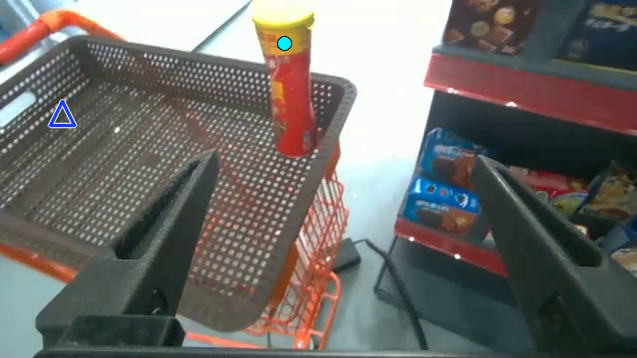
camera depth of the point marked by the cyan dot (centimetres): 33
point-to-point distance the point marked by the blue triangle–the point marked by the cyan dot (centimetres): 45
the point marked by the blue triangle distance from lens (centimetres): 54
